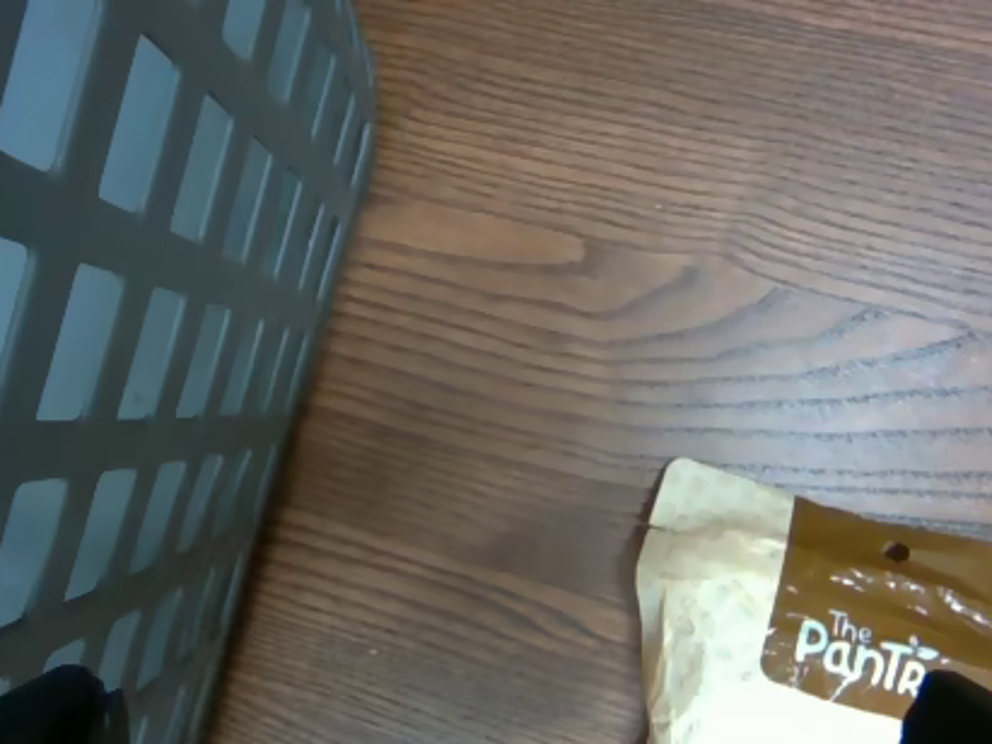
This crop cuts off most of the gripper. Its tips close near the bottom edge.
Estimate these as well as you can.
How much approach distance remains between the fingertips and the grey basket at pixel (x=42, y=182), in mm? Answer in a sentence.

The axial distance from the jaws to the grey basket at pixel (x=42, y=182) is 47 millimetres.

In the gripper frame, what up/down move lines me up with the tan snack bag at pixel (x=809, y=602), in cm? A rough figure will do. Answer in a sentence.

The up/down move of the end effector in its own frame that lines it up with the tan snack bag at pixel (x=809, y=602) is 8 centimetres down.

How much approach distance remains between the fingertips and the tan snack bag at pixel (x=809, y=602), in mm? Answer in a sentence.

The axial distance from the jaws to the tan snack bag at pixel (x=809, y=602) is 123 millimetres.

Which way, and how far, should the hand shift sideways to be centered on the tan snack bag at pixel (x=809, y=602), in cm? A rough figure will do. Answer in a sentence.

Taken left-right from the claw, the tan snack bag at pixel (x=809, y=602) is located 10 centimetres right.

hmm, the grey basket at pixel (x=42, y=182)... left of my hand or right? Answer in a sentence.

To grasp the grey basket at pixel (x=42, y=182), the jaws have to slide left.

